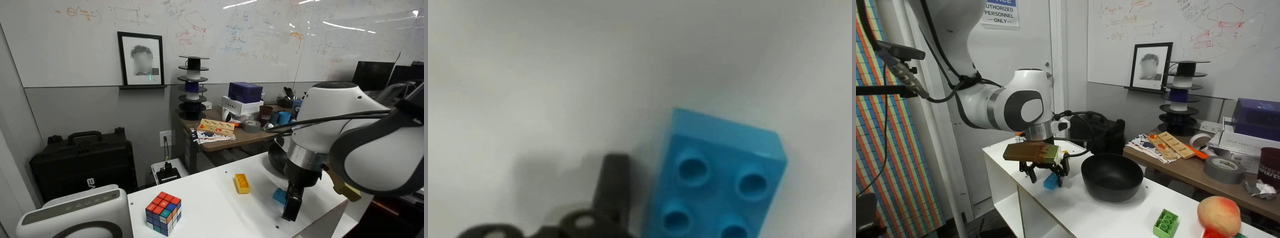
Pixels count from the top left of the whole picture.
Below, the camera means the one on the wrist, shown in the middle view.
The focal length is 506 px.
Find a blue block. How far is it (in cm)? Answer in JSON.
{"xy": [721, 195], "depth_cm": 12.9}
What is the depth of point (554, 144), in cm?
15.1
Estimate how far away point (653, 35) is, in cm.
13.5
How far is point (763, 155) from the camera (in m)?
0.12
